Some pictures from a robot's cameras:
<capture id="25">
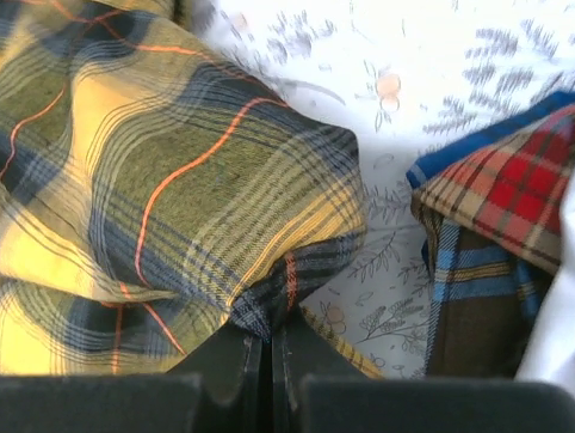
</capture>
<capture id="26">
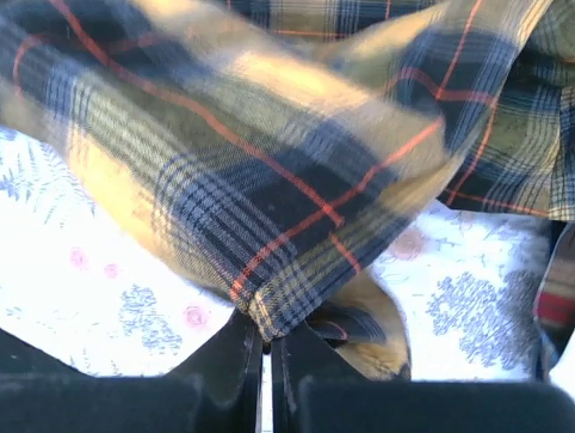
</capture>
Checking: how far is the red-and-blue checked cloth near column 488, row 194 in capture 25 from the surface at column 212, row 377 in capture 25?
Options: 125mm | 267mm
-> 125mm
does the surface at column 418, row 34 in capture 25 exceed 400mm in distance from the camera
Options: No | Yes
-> No
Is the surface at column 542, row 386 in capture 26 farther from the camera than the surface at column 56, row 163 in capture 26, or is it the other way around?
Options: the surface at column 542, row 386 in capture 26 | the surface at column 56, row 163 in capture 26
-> the surface at column 56, row 163 in capture 26
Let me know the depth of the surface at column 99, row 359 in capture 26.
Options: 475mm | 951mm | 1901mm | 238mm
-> 475mm
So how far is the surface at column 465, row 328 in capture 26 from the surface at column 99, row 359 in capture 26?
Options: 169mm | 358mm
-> 358mm
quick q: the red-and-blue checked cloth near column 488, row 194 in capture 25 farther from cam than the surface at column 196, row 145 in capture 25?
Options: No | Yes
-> Yes
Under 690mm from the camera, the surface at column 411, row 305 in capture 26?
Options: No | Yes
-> Yes
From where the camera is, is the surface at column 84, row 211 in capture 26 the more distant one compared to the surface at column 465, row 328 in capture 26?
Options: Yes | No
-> Yes
